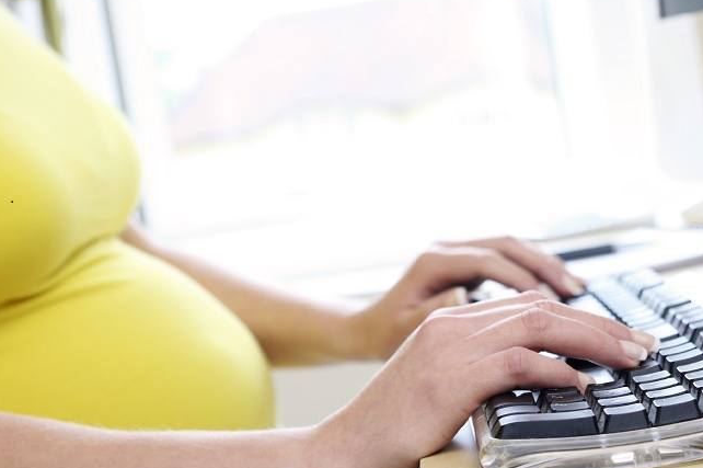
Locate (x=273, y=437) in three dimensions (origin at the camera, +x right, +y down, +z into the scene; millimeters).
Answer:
(-43, 113, 569)

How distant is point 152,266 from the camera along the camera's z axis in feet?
3.22

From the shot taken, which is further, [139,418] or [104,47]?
[104,47]

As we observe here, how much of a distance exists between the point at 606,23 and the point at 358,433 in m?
1.39

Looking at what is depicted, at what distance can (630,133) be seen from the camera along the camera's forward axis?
177 centimetres

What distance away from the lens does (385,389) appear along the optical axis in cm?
54

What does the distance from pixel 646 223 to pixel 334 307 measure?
503mm

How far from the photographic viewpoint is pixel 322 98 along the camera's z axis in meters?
1.90

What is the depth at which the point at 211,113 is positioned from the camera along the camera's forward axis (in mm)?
1920

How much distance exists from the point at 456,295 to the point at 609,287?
16 centimetres

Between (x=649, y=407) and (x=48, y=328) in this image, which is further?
(x=48, y=328)

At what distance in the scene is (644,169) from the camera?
1774mm

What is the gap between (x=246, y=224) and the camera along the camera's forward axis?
6.42 feet

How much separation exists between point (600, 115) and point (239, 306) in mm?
918

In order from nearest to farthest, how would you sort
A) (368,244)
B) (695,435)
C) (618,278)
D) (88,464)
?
(695,435)
(88,464)
(618,278)
(368,244)

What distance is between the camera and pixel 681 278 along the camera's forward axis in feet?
3.05

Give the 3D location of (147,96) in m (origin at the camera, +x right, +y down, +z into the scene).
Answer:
(-0.38, -0.25, 1.93)

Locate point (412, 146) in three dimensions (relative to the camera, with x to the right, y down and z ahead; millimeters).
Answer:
(113, -163, 1901)

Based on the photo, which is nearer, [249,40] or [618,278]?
[618,278]

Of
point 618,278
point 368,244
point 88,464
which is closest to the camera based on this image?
point 88,464

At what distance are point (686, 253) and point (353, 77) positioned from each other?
3.21 ft

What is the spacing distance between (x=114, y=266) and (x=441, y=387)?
19.9 inches

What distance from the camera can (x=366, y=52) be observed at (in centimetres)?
189
